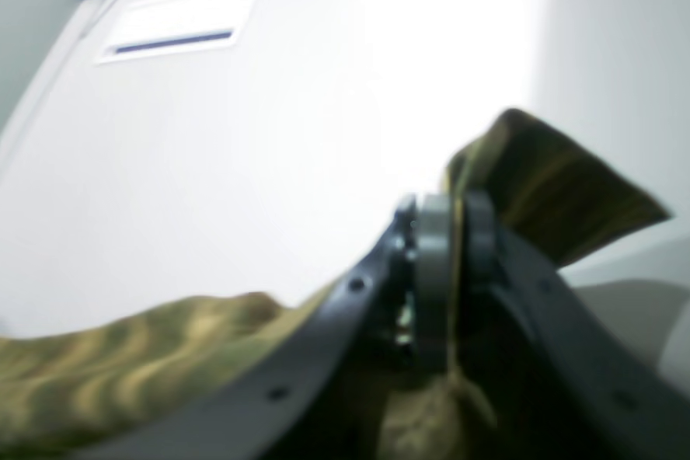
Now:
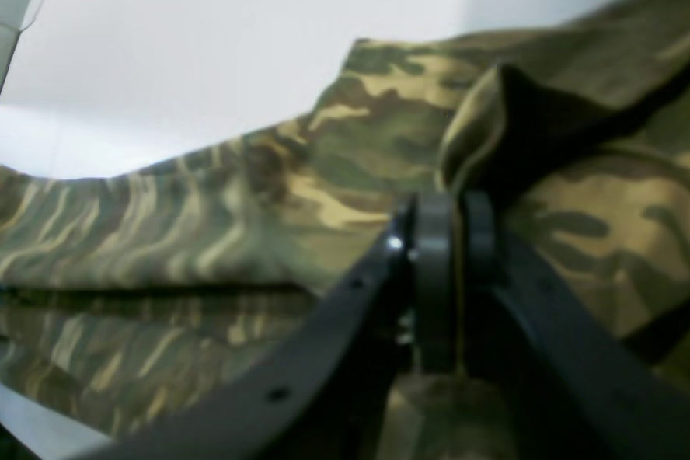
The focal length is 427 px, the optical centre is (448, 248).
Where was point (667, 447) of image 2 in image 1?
on the gripper
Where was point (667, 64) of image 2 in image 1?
out of view
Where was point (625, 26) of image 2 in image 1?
out of view
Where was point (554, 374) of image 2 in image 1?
on the gripper
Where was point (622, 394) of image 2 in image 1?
on the gripper
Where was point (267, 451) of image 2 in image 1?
on the gripper
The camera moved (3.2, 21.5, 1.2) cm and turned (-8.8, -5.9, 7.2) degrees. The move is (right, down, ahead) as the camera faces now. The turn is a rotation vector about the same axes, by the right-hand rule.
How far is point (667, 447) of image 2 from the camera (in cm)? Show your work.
Match in image 1: it moves with the camera, so can't triangulate
Depth ~ 5.0 cm
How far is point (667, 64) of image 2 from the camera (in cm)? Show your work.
Match in image 1: out of view, so can't triangulate
Depth ~ 14.8 cm
